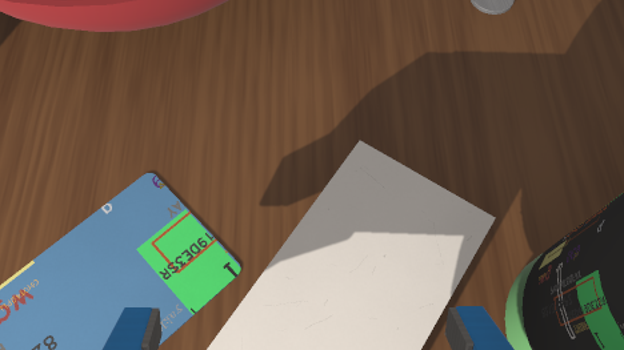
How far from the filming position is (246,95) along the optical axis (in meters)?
0.22

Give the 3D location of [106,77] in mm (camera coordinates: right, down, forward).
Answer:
(-87, -41, 224)

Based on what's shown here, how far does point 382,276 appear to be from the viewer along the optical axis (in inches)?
6.45

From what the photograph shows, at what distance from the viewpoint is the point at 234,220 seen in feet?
0.65

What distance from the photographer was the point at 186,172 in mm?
206

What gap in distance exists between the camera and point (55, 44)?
0.756 feet

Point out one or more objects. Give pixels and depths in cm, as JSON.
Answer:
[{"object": "card", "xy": [90, 293], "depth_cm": 18.3}, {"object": "block", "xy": [342, 300], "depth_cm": 16.0}]

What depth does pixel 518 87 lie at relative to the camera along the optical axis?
0.756 ft

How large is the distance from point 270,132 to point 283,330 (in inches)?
3.40

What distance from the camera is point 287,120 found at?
21.8 centimetres

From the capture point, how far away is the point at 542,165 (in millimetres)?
214

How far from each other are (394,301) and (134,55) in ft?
0.49

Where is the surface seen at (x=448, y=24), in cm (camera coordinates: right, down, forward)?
(5.9, -6.6, 24.4)
